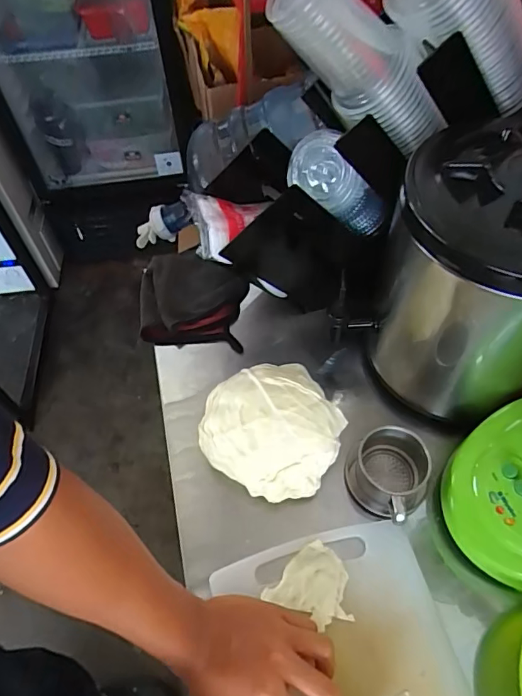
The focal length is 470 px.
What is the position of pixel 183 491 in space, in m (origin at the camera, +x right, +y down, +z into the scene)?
(-0.106, 0.195, 0.650)

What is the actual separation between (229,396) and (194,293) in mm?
223

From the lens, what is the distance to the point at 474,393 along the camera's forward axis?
530mm

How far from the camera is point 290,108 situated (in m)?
0.79

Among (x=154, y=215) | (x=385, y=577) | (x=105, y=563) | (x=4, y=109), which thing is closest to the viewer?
(x=105, y=563)

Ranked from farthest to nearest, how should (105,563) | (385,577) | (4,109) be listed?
(4,109) → (385,577) → (105,563)

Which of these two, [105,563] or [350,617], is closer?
[105,563]

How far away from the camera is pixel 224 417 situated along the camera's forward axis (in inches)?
20.24

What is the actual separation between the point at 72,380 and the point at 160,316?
0.88 m

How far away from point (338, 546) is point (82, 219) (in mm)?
1464

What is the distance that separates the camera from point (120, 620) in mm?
378

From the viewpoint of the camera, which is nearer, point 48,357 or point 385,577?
point 385,577

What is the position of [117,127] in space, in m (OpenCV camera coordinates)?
(-0.446, -0.688, 1.443)

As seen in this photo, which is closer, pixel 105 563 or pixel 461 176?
pixel 105 563

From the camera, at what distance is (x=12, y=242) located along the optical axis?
1.46m

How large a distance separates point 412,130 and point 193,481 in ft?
1.67

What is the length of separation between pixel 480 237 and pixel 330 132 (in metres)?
0.23

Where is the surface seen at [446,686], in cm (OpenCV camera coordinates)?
(16.1, 29.2, 41.7)

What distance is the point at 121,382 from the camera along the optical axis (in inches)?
57.85

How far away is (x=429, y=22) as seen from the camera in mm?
405

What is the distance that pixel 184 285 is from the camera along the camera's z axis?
0.70 metres

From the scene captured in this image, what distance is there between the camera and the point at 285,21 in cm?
38.2

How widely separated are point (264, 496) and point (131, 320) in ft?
3.99
